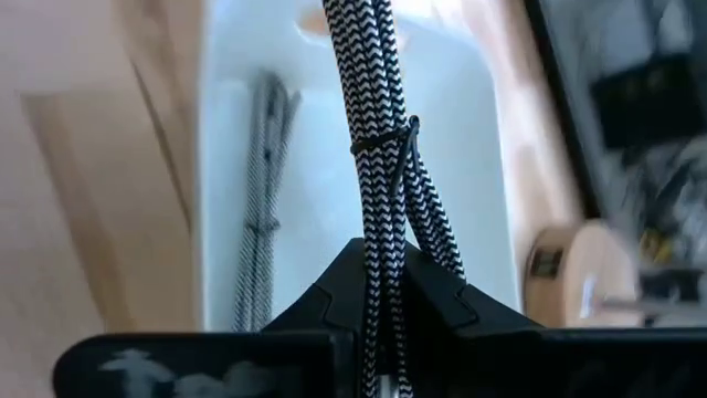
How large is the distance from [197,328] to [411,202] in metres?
0.133

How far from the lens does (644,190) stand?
8.411 ft

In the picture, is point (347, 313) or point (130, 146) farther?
point (130, 146)

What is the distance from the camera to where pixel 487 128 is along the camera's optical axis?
0.591ft

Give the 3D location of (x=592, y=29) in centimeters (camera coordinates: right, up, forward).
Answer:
(167.2, 117.0, 248.8)

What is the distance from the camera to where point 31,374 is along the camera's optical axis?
0.136 m

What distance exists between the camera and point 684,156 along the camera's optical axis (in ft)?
8.220

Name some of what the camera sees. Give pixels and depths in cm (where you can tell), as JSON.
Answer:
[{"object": "black-and-white braided cable", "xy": [380, 166]}, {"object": "smooth white tray", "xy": [464, 144], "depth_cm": 19.1}]

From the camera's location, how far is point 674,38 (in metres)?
2.220

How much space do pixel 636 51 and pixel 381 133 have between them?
3.159 m

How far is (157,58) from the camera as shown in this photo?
17.4 centimetres

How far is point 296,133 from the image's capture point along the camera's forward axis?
20.4 centimetres

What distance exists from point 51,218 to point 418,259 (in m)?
0.149

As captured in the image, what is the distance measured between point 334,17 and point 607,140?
2761 mm

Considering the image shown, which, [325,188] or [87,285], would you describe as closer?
[87,285]

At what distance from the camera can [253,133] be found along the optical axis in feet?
0.598

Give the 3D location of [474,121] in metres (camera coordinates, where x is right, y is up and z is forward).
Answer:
(0.063, 0.039, 0.186)

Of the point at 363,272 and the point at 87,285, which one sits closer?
the point at 363,272
